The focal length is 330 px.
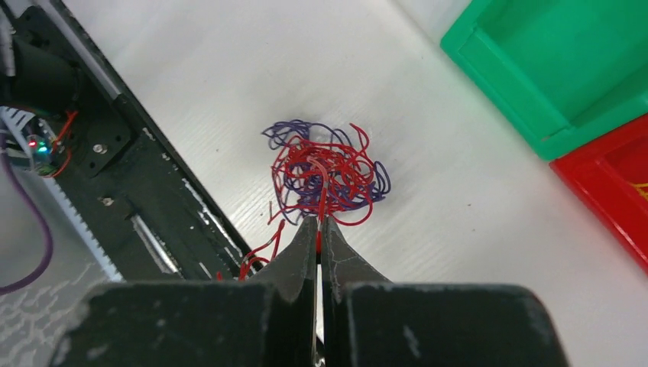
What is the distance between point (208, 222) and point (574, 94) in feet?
1.080

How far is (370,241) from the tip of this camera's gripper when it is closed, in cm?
14.6

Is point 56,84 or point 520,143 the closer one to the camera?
point 520,143

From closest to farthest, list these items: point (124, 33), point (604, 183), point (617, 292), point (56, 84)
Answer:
point (604, 183), point (617, 292), point (56, 84), point (124, 33)

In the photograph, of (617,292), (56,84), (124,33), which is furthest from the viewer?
(124,33)

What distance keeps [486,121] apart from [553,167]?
0.204 feet

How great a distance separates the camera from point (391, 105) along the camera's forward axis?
0.286 meters

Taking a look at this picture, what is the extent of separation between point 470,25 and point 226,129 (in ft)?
0.725

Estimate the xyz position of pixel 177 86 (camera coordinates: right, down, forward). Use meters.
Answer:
(-0.144, -0.099, 0.328)

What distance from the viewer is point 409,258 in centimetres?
27.8

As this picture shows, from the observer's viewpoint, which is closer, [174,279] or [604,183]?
[604,183]

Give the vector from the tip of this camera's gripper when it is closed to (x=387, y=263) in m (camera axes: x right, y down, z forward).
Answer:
(0.057, 0.050, 0.132)

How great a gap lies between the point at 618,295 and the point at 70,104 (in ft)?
1.672

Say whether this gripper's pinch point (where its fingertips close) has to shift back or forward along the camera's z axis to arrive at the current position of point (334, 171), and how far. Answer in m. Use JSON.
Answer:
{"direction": "forward", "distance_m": 0.125}

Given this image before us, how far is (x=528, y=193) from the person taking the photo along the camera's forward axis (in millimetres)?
262

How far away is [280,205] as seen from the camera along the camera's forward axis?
0.300 metres

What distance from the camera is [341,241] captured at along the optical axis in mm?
111

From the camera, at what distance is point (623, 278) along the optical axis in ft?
0.811

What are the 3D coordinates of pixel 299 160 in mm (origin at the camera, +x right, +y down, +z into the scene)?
(-20, -21, 281)

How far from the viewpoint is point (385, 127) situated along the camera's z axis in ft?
0.941

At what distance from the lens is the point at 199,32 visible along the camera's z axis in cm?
32.6

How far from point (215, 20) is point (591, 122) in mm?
323

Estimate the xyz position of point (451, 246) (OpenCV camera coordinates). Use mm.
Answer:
(106, 51, 272)

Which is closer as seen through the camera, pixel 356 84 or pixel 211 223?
pixel 356 84

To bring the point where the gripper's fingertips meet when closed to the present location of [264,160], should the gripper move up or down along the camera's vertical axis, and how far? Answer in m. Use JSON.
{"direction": "up", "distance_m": 0.039}

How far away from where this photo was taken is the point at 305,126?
0.979 feet

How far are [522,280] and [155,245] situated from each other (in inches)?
12.89
